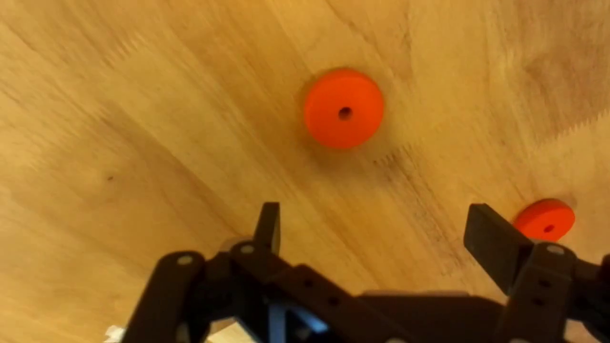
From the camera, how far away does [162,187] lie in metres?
0.177

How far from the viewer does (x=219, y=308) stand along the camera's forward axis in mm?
114

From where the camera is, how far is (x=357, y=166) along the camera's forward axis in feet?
0.620

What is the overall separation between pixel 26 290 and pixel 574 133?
0.326 meters

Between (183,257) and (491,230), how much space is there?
4.51 inches

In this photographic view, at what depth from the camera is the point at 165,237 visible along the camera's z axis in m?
0.198

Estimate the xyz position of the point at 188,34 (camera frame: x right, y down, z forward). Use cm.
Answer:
(-4.6, -5.5, 13.8)

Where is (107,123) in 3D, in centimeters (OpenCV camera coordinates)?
(-8.7, -2.2, 15.4)

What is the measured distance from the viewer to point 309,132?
0.161 m

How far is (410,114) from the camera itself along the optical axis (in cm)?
17.5

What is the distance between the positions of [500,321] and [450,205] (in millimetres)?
151

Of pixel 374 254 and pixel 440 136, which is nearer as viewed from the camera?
pixel 440 136

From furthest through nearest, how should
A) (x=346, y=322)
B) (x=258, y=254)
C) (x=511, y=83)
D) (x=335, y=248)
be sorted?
(x=335, y=248) → (x=511, y=83) → (x=258, y=254) → (x=346, y=322)

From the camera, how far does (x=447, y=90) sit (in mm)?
170

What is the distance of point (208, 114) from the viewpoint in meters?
0.159

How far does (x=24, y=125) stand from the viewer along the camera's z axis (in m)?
0.148

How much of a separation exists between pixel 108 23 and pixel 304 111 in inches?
3.26

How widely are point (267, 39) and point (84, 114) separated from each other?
0.085 m

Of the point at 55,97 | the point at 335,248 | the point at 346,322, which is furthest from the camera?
the point at 335,248

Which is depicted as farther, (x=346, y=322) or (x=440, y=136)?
(x=440, y=136)

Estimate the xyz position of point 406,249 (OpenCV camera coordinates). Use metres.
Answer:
(0.068, 0.052, 0.237)

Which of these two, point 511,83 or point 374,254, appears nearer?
point 511,83

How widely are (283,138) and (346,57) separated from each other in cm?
4.8
